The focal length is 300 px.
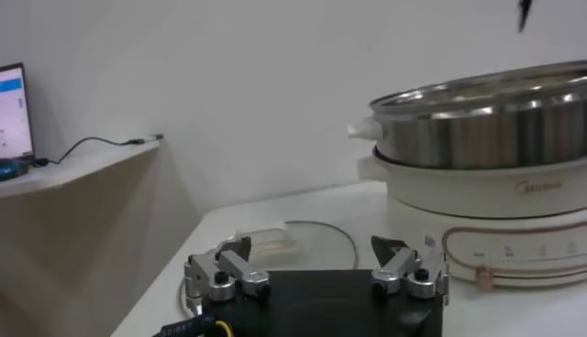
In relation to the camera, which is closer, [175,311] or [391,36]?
[175,311]

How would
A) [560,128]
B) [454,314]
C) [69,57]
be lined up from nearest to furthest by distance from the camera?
1. [560,128]
2. [454,314]
3. [69,57]

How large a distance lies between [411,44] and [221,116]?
1.566 ft

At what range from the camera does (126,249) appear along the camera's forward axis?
876 millimetres

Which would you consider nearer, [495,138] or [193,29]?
[495,138]

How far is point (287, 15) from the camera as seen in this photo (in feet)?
2.216

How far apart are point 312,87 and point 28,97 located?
28.44 inches

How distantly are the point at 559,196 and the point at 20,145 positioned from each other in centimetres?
103.2

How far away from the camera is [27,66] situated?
0.739m

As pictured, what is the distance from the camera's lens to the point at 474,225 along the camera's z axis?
12.61 inches

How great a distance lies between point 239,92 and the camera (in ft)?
2.399

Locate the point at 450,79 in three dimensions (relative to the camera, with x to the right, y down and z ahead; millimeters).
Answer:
(358, -214, 695)

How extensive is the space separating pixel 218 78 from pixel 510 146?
622 mm

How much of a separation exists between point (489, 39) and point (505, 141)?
20.57 inches

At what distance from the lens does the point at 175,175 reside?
0.802m

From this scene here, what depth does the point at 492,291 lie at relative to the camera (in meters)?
0.332

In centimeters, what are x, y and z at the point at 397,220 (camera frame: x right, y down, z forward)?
(13.5, 6.5, 40.2)

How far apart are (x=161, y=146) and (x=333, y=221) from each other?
0.488 meters

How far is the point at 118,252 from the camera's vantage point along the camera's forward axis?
34.64 inches

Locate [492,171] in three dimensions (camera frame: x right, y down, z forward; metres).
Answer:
(0.190, 0.000, 0.290)

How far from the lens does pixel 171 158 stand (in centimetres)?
78.9

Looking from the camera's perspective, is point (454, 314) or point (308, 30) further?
point (308, 30)

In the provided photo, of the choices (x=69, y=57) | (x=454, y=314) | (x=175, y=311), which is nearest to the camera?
(x=454, y=314)
